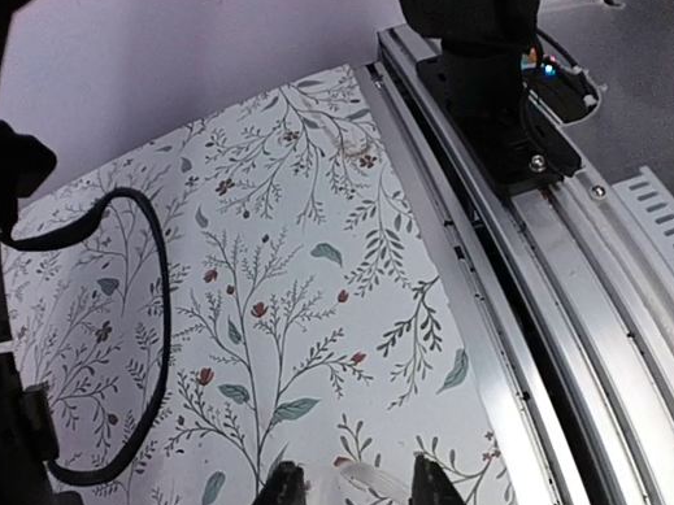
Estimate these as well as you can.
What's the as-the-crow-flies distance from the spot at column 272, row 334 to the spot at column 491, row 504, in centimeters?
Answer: 16.2 centimeters
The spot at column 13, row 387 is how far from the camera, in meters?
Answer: 0.072 meters
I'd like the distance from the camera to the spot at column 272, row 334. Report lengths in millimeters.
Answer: 271 millimeters
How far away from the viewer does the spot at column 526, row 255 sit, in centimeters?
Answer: 25.1 centimeters
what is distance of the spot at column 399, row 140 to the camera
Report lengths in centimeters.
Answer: 37.2 centimeters
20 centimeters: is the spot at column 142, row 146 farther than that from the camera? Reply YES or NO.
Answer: YES
